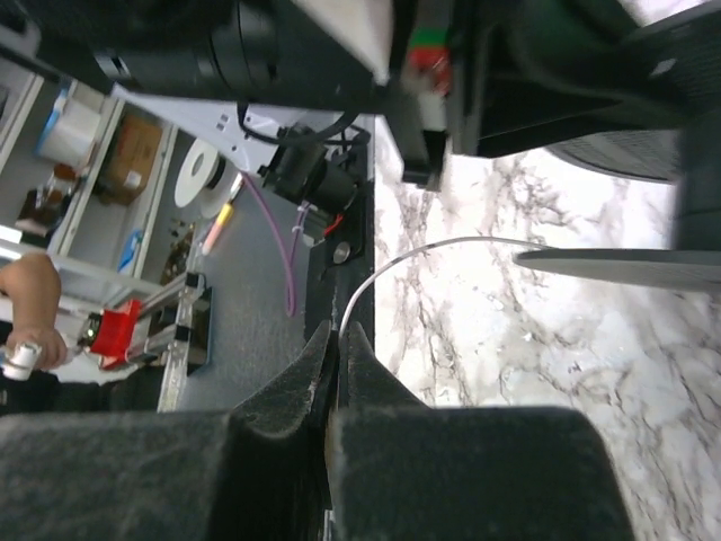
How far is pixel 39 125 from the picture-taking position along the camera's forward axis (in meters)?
2.220

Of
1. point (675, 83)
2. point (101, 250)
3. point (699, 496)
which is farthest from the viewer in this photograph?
point (101, 250)

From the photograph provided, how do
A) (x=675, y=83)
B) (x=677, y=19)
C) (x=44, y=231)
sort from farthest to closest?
(x=44, y=231) > (x=675, y=83) > (x=677, y=19)

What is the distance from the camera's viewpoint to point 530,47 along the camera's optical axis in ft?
0.343

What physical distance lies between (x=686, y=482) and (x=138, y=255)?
2.254m

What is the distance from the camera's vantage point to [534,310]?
36.9 cm

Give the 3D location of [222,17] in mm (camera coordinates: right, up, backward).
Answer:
(-41, 74, -126)

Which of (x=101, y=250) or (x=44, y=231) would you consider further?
(x=101, y=250)

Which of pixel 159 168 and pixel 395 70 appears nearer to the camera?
pixel 395 70

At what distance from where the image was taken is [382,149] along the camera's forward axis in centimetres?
60.3

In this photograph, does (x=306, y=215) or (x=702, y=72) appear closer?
(x=702, y=72)

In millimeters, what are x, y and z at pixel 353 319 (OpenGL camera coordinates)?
(-13, -55, -533)

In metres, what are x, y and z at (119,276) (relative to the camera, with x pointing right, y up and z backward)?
(-1.136, -0.014, -2.041)

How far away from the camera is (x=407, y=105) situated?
0.388 feet

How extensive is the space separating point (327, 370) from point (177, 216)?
8.724ft

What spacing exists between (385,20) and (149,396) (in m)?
1.026

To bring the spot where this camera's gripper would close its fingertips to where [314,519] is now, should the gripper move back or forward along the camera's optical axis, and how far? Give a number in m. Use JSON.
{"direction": "back", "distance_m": 0.080}

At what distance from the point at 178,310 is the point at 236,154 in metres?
0.575

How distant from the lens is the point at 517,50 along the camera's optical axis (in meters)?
0.105

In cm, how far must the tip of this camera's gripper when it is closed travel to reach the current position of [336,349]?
3.3

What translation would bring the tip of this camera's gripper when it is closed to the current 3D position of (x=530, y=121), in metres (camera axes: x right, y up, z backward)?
(0.065, 0.074, -0.007)

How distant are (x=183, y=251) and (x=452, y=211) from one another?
225.6 centimetres

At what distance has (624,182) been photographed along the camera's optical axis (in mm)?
348

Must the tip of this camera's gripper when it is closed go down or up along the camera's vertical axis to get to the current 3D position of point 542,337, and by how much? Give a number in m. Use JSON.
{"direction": "down", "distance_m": 0.032}

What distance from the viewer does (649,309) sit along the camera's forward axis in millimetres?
307

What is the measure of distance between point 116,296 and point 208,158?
59.47 inches

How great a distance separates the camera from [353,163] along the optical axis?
2.064 ft
